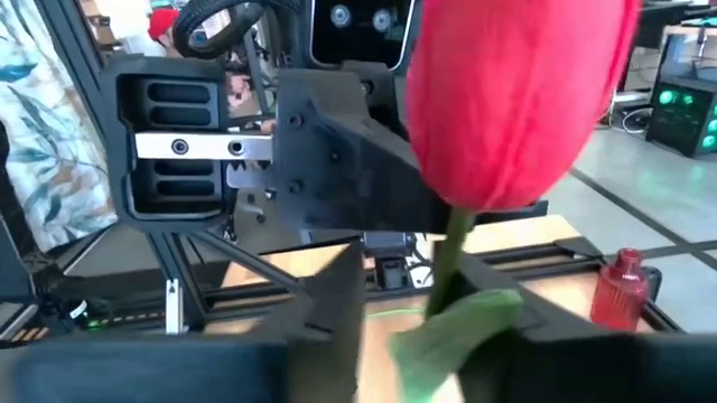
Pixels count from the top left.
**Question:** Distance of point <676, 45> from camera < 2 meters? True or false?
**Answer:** false

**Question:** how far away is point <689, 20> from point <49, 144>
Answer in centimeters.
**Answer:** 478.3 centimeters

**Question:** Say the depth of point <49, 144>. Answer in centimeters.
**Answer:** 241.6 centimeters

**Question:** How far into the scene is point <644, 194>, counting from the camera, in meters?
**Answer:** 2.382 meters

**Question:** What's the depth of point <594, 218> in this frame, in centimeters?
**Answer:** 222.8 centimeters

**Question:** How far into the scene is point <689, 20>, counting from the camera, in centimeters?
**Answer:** 283.4 centimeters

